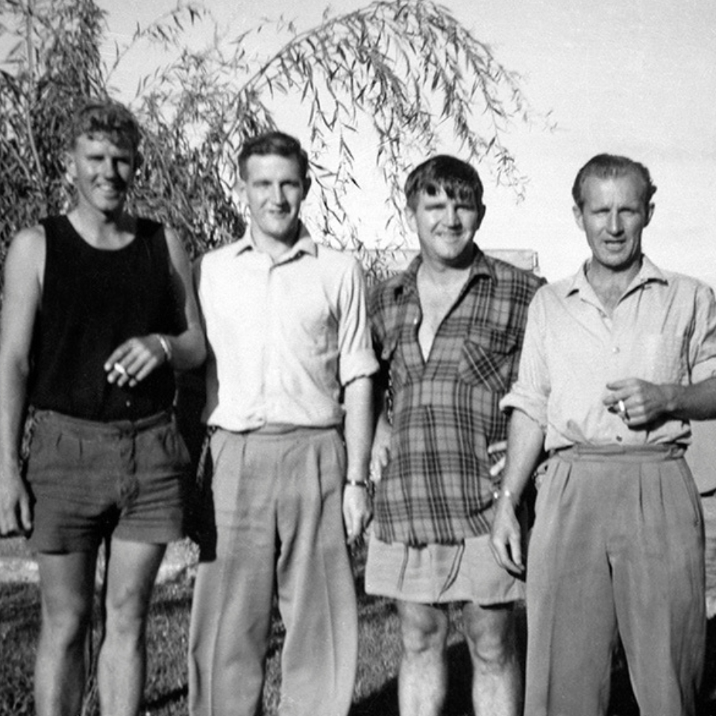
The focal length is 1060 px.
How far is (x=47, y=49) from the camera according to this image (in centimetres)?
414

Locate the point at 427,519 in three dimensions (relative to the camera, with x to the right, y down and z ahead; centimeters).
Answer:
(25, 59, 385)

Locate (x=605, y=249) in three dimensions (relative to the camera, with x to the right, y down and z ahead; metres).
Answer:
(0.82, -0.36, 3.49)

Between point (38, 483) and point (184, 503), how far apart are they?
19.0 inches

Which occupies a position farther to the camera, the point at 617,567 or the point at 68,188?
the point at 68,188

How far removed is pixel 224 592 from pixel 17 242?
1.41m

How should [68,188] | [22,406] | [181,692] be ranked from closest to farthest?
[22,406] → [68,188] → [181,692]

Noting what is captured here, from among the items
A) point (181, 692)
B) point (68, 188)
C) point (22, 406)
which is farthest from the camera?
point (181, 692)

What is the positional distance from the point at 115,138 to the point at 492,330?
149cm

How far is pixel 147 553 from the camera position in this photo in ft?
11.4

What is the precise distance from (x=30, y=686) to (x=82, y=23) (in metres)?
2.92

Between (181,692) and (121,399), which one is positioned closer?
(121,399)

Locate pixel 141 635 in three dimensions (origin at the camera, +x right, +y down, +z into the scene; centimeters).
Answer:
(-72, 93, 354)

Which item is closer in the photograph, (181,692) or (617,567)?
(617,567)

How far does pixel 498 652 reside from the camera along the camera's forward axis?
378 centimetres

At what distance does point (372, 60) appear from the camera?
173 inches

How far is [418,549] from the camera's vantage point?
153 inches

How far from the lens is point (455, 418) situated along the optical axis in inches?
151

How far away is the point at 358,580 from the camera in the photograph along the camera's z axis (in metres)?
8.24

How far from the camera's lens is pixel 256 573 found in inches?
149

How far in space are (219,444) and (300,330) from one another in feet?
1.65

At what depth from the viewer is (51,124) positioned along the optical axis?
4094 mm

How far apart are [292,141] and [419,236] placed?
0.61m
